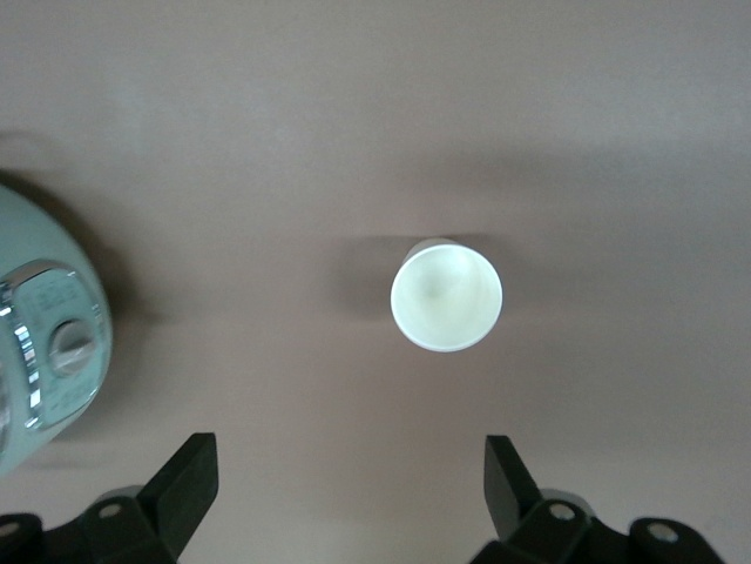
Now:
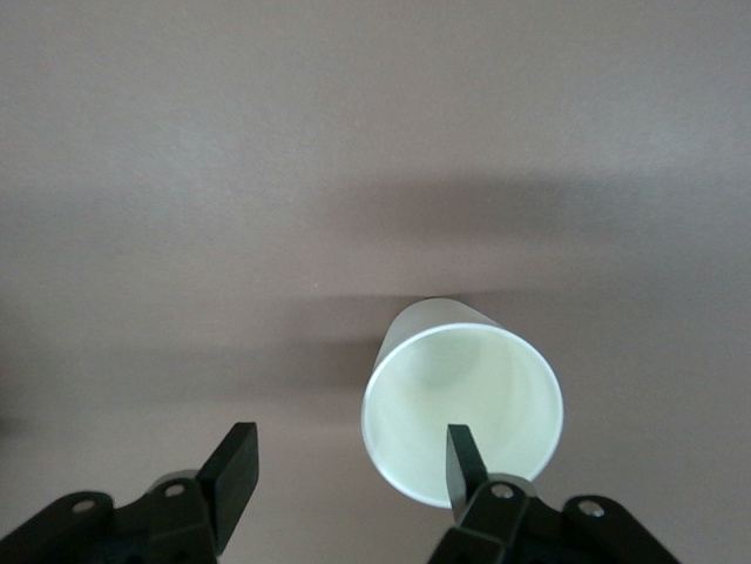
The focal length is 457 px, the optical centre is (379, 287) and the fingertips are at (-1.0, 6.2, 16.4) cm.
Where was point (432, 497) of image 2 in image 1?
[430, 343]
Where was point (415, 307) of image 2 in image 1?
[422, 243]
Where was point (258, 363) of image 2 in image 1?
[320, 280]
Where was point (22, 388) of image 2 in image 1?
[166, 292]
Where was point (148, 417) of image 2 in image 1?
[245, 317]
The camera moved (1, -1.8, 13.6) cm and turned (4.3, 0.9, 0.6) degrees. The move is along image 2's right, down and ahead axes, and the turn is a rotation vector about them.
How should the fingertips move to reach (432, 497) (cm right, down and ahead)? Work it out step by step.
Same point in image 1: (430, 343)
Lens distortion: small
Corrected for the turn = (430, 343) rotated by (-4.3, -0.9, -0.6) degrees = (424, 378)
Disparity in y = 378 - 497 = -119 px
Pixels from centre = 378 - 287 = 91 px
Depth = (focal length * move down - pixels from centre * move ahead) / disparity = (457 * (-1.8) - 91 * 13.6) / (-119) = (-822.6 - 1237.6) / (-119) = -2060.2 / (-119) = 17.3 cm
Right of the camera = (x - centre x) * depth / focal length = (432 - 379) * 17.3 / 457 = 2.0 cm
Down from the camera = (y - centre y) * depth / focal length = (497 - 287) * 17.3 / 457 = 7.9 cm
Offset = (right, down, depth) - fingertips = (2.0, 7.9, 17.3) - (-1.0, 6.2, 16.4) = (3.0, 1.7, 0.9) cm
Is that point where the fingertips would close? no
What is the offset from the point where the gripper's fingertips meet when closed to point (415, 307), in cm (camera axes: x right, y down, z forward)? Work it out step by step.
Same point in image 1: (422, 243)
Lens distortion: small
Corrected for the turn = (422, 243) rotated by (-4.3, -0.9, -0.6) degrees = (414, 277)
Disparity in y = 277 - 307 = -30 px
Pixels from centre = 277 - 287 = -10 px
Depth = (focal length * move down - pixels from centre * move ahead) / disparity = (457 * (-1.8) - (-10) * 13.6) / (-30) = (-822.6 - (-136)) / (-30) = -686.6 / (-30) = 22.9 cm
Right of the camera = (x - centre x) * depth / focal length = (415 - 379) * 22.9 / 457 = 1.8 cm
Down from the camera = (y - centre y) * depth / focal length = (307 - 287) * 22.9 / 457 = 1.0 cm
Offset = (right, down, depth) - fingertips = (1.8, 1.0, 22.9) - (-1.0, 6.2, 16.4) = (2.8, -5.2, 6.5) cm
Is that point where the fingertips would close? no
